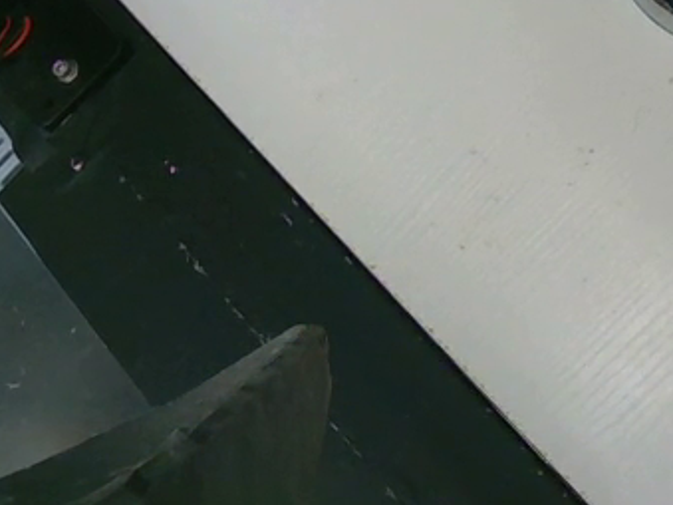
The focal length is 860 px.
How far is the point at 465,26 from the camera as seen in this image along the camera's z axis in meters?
0.448

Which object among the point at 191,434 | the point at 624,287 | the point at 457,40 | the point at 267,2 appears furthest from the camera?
the point at 267,2

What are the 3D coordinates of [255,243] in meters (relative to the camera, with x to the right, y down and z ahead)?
(-0.040, -0.005, 0.473)

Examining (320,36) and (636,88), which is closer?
(636,88)

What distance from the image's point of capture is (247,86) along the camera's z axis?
494 mm

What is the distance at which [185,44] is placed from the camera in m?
0.515

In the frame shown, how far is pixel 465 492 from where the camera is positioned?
403mm

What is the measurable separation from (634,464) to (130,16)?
0.379m

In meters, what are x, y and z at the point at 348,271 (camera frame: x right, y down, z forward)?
(0.008, 0.009, 0.449)

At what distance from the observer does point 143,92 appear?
52.0cm

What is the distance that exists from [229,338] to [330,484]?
93 mm

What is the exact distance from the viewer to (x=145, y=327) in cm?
48.9

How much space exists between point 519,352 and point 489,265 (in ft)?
0.150

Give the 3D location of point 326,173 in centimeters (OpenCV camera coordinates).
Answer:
(-0.4, -4.1, 46.3)

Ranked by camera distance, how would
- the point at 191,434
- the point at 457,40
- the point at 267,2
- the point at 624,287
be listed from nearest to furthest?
the point at 191,434 < the point at 624,287 < the point at 457,40 < the point at 267,2

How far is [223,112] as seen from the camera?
0.500 m

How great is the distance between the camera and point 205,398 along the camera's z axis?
114 mm

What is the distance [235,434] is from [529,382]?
0.313 metres

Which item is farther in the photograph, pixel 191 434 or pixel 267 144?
pixel 267 144

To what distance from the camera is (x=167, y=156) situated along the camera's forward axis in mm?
505

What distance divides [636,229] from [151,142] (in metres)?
0.274

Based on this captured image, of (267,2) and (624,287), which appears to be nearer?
(624,287)

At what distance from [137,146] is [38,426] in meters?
0.159
